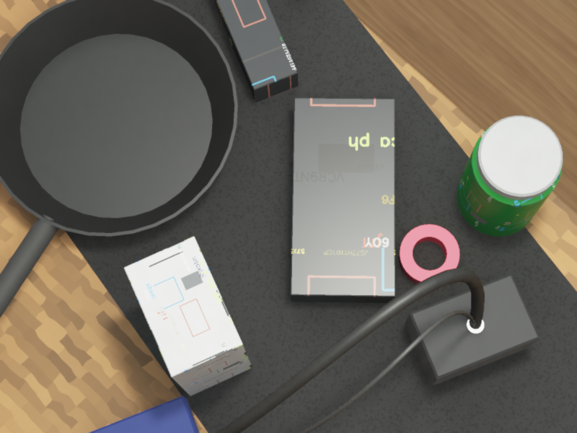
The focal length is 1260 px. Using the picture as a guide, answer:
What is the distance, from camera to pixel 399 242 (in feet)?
3.90

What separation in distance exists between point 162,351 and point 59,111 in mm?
322

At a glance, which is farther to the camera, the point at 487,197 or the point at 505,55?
the point at 505,55

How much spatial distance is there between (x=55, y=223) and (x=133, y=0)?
0.752 ft

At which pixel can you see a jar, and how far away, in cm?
[509, 175], 105.2 cm

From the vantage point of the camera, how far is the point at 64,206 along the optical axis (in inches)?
47.16

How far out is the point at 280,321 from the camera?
1175 millimetres

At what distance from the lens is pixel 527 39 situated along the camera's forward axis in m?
2.10

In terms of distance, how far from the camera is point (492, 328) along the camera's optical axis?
1104 mm

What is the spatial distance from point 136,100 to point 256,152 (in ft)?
0.42

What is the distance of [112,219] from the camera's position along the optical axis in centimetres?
119.3

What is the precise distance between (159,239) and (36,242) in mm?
117

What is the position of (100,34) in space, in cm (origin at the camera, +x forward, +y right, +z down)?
(123.9, -18.4, -17.9)

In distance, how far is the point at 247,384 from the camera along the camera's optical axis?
1.16 m

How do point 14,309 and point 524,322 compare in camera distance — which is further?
point 14,309

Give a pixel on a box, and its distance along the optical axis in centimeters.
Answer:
(343,200), 116.2 centimeters

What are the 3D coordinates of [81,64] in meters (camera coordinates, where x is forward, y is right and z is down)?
(1.234, -0.202, -0.148)

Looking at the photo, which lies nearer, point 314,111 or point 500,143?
point 500,143

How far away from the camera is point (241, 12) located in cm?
120.6
